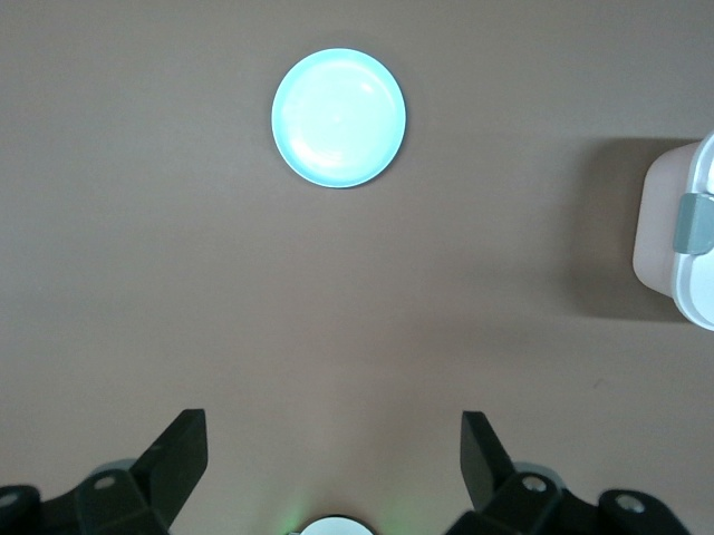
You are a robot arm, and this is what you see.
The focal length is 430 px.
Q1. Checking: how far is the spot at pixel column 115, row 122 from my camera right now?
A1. Approximately 63.1 centimetres.

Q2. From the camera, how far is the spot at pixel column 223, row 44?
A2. Close to 60.5 centimetres.

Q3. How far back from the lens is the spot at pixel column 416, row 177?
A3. It's about 62.0 centimetres away.

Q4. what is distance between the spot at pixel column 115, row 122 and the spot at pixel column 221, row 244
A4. I'd say 23.6 centimetres.

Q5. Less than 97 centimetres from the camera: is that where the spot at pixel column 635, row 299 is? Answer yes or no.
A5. yes

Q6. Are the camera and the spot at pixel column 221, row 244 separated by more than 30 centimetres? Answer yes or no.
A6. yes

